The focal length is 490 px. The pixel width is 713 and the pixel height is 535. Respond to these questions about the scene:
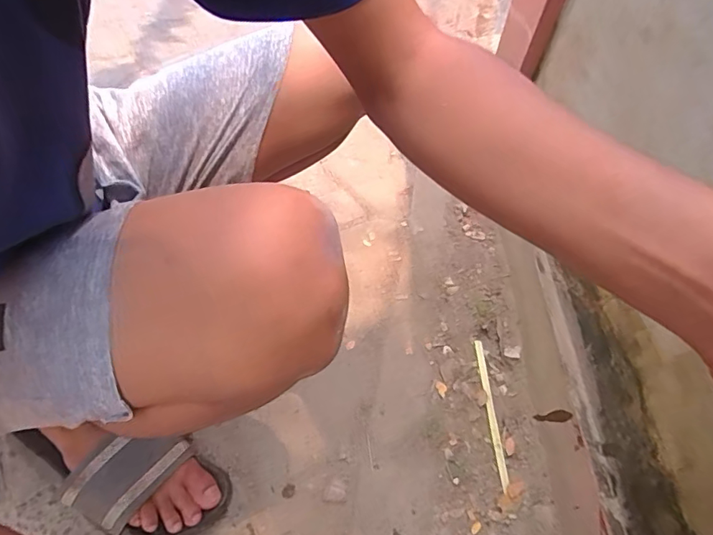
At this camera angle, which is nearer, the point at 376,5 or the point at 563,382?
the point at 376,5

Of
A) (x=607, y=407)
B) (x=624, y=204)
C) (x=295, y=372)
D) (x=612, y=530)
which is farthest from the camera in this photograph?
(x=607, y=407)

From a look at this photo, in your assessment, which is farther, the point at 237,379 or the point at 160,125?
the point at 160,125

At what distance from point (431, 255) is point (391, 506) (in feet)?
1.47

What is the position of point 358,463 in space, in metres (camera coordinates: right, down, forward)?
(0.002, 0.239, 0.595)

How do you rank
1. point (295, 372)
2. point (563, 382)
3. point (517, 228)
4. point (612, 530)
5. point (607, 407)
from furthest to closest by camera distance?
1. point (563, 382)
2. point (607, 407)
3. point (612, 530)
4. point (295, 372)
5. point (517, 228)

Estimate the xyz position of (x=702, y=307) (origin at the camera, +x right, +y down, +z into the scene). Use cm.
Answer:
(12.6, 1.5, 17.9)

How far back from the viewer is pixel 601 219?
0.21 m

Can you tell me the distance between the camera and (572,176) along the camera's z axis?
22.6 centimetres

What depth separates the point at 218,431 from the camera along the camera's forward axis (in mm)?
615

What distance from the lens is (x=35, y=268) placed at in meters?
0.30

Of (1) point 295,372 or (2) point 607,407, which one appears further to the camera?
(2) point 607,407

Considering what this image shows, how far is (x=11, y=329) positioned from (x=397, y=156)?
94.2 centimetres

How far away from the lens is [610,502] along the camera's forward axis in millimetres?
492

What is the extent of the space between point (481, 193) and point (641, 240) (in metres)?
0.10

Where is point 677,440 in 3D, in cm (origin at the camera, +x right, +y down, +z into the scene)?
(27.5, 14.8, 42.0)

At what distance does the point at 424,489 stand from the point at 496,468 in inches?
3.83

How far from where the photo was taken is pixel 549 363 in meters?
0.64

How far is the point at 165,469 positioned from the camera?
53.2 cm

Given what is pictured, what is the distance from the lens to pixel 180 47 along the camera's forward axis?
1.43 metres

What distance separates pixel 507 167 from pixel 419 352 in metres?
0.50

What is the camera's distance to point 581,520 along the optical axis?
20.55 inches

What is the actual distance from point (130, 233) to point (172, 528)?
373 mm
